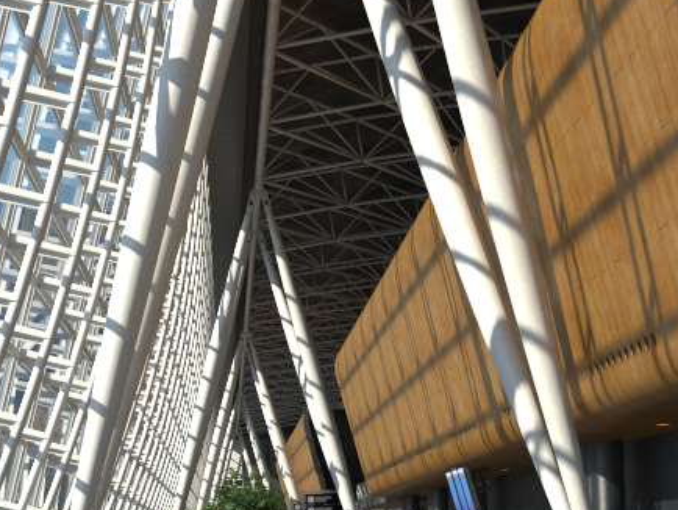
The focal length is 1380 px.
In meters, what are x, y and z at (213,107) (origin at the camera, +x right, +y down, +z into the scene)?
(-2.05, -2.35, 22.91)

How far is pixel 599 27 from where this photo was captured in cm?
1576

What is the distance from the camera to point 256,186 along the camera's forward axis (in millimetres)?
51479

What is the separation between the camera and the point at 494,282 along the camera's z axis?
71.9 feet

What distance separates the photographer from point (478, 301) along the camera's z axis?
71.6ft

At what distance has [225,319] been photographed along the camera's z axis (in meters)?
51.1

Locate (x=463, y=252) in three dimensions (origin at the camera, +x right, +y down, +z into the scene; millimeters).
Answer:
(1917, -5, 22089)

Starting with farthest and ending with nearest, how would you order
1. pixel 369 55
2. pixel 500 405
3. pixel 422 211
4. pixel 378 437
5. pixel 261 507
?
pixel 261 507, pixel 369 55, pixel 378 437, pixel 422 211, pixel 500 405

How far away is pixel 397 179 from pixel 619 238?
46.8 m

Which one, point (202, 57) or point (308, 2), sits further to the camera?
point (308, 2)

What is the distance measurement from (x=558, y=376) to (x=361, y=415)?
2542 centimetres

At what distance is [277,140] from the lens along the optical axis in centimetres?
5403

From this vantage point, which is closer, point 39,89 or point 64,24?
point 39,89

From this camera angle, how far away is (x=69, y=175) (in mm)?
21736

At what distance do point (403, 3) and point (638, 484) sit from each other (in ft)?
75.5

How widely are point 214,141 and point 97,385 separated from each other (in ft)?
84.4

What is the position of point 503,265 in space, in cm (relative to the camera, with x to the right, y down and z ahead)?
(224, 17, 1946)

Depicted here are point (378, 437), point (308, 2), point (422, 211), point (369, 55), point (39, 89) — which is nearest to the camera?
point (39, 89)

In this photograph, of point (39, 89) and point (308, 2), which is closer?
point (39, 89)

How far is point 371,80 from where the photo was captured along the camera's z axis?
162ft

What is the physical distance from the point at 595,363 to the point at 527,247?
1.85 metres

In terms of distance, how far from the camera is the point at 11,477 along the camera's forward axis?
21881mm

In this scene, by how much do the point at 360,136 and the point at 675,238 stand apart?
37438mm
